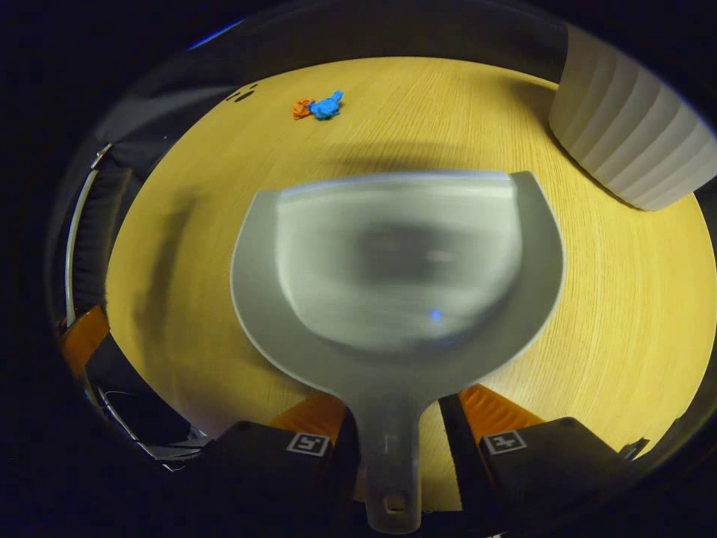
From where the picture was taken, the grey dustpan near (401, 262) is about 149 mm away.
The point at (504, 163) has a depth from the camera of 152 mm.
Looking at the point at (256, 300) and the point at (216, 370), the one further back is the point at (216, 370).
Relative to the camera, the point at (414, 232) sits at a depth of 151 mm.
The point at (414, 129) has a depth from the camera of 188 mm.
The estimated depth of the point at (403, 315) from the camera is 141 mm.
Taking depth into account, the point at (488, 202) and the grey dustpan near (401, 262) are 77 mm apart.
